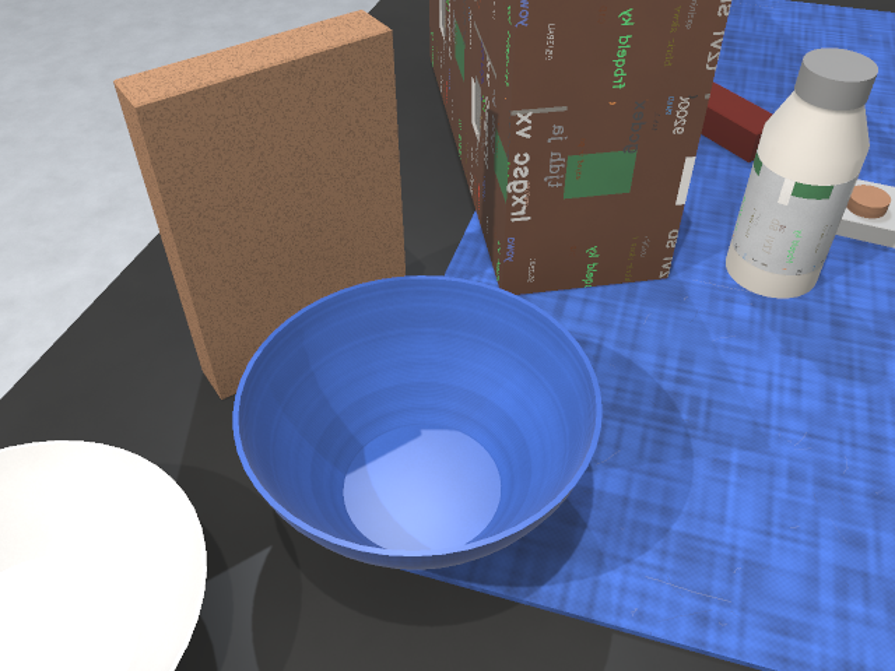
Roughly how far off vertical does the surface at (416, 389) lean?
About 37 degrees
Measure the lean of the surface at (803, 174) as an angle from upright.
About 0 degrees
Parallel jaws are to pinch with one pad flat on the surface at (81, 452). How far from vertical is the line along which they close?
About 54 degrees
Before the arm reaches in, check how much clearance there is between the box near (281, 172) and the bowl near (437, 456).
About 3.2cm
